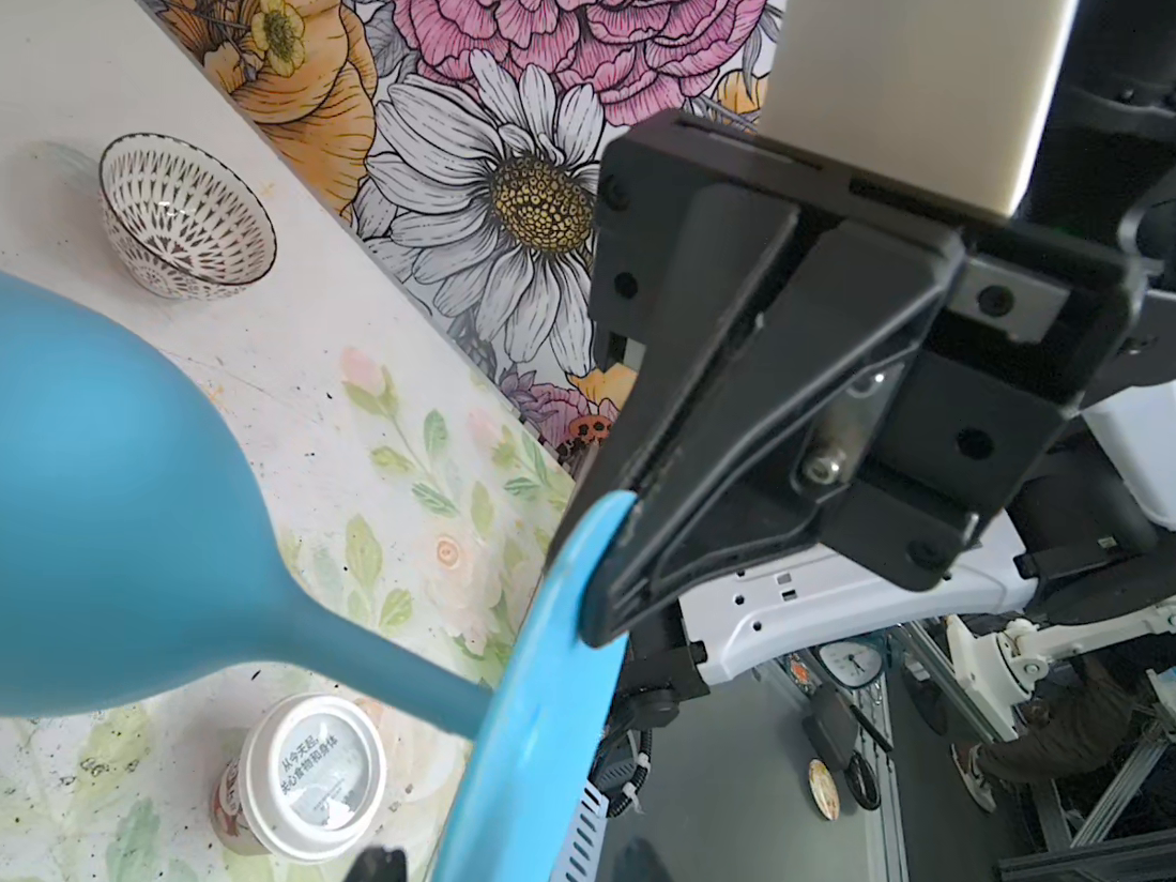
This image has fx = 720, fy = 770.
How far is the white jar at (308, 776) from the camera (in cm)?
33.7
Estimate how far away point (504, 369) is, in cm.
79.5
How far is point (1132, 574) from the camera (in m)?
0.376
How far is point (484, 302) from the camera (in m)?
0.761
